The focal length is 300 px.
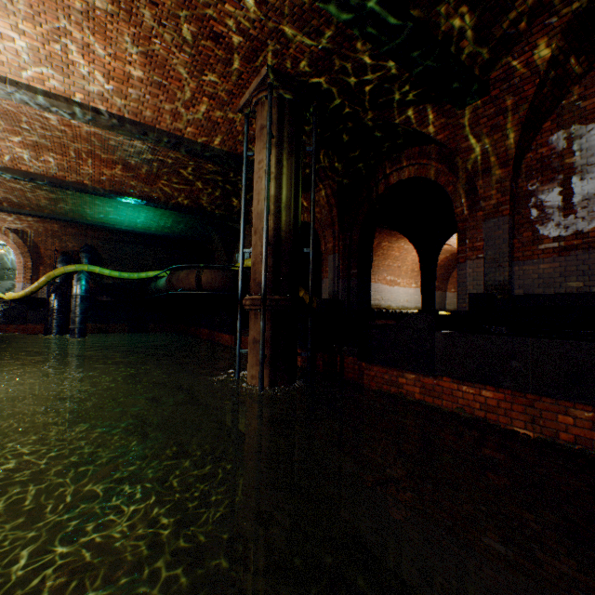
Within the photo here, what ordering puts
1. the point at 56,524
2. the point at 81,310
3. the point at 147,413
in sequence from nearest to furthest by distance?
1. the point at 56,524
2. the point at 81,310
3. the point at 147,413

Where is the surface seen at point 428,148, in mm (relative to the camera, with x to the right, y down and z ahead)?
(3272, -3738, 7453)

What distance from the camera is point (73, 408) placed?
13.6 meters

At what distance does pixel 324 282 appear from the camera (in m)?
10.6

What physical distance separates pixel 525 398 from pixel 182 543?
778 centimetres

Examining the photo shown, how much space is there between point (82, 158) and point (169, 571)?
11.0 metres

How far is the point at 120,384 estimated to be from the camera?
56.4 ft

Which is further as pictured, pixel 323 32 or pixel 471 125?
pixel 471 125

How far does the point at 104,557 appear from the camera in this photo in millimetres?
6477

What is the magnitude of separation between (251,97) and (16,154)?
7.68 metres

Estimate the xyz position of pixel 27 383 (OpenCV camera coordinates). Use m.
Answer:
(-13.58, 4.32, 14.96)

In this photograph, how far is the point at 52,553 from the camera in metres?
6.72

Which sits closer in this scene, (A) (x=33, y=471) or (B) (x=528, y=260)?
(B) (x=528, y=260)

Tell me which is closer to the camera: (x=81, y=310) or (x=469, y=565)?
(x=469, y=565)

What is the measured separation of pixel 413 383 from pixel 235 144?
274 inches

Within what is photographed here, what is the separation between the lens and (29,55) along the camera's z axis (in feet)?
17.0

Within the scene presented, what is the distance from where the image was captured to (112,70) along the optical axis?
555cm

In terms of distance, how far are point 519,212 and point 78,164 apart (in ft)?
39.2

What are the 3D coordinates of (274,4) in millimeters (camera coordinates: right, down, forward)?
(-320, -4125, 4184)

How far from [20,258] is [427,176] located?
818 inches

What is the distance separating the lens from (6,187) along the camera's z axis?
11.5 m

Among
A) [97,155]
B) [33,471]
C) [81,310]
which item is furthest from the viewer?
[81,310]

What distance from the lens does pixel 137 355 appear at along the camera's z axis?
1770 cm
